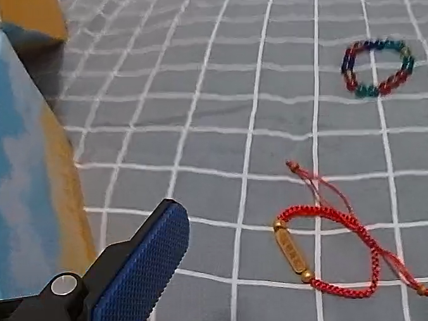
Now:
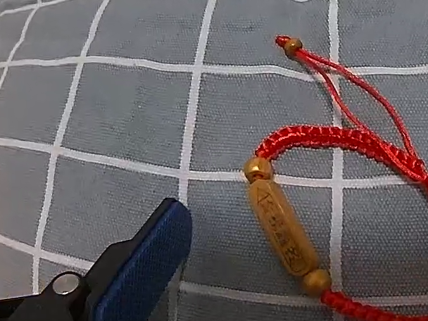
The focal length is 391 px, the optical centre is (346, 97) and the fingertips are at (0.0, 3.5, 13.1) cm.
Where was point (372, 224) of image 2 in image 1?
[334, 249]
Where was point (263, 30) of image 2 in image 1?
[278, 156]
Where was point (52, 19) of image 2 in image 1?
[145, 141]
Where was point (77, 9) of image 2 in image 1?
[163, 137]
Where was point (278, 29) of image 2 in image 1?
[286, 156]
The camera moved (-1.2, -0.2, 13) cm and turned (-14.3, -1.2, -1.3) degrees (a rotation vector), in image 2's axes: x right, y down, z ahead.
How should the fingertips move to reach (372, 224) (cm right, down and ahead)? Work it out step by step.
Same point in image 1: (334, 249)
Lens distortion: too large to triangulate
Estimated depth ≈ 10.7 cm
Right of the camera = (x - centre x) × depth / focal length = (372 - 346) × 10.7 / 391 = 0.7 cm
Down from the camera = (y - centre y) × depth / focal length = (224 - 97) × 10.7 / 391 = 3.5 cm
From the fingertips = (right, down, depth) - fingertips = (0.7, 3.5, 10.7) - (0.0, 3.5, 13.1) = (0.7, 0.0, -2.4) cm
Is that point where the fingertips would close? yes
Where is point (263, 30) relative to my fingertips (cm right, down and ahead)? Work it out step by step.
Same point in image 1: (278, 156)
Lens distortion: too large to triangulate
Estimated depth ≈ 13.7 cm
Right of the camera = (x - centre x) × depth / focal length = (263 - 346) × 13.7 / 391 = -2.9 cm
Down from the camera = (y - centre y) × depth / focal length = (30 - 97) × 13.7 / 391 = -2.3 cm
From the fingertips = (right, down, depth) - fingertips = (-2.9, -2.3, 13.7) - (0.0, 3.5, 13.1) = (-2.9, -5.8, 0.6) cm
Is that point where the fingertips would close? no
